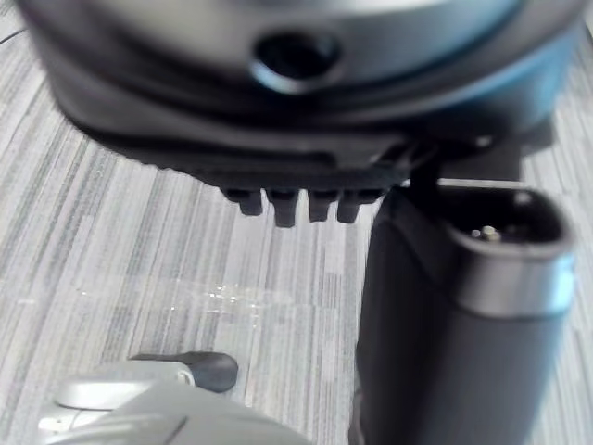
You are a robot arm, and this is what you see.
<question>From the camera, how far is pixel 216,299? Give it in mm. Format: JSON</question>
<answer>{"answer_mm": 545}</answer>
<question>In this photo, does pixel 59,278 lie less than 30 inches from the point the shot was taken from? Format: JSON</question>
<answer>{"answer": true}</answer>
